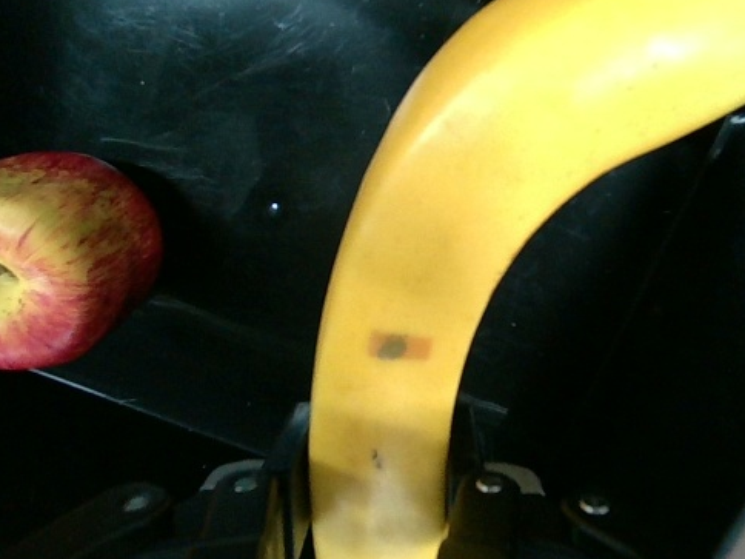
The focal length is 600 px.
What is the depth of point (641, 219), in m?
0.24
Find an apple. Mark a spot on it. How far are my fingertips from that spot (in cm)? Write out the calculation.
Where the fingertips would meet: at (381, 460), depth ≈ 16.4 cm
Apple: at (42, 242), depth ≈ 17.9 cm
Ahead = object depth − fingertip depth = 17.9 − 16.4 = 1.5 cm
Right of the fingertips ≈ -10.3 cm
Down from the fingertips ≈ -6.0 cm
Distance = √(ahead² + right² + down²) = √(1.5² + (-10.3)² + (-6.0)²) = 12.0 cm
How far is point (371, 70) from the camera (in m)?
0.23
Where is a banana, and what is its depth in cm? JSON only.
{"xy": [634, 43], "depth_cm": 9.7}
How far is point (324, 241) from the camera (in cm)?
24.2
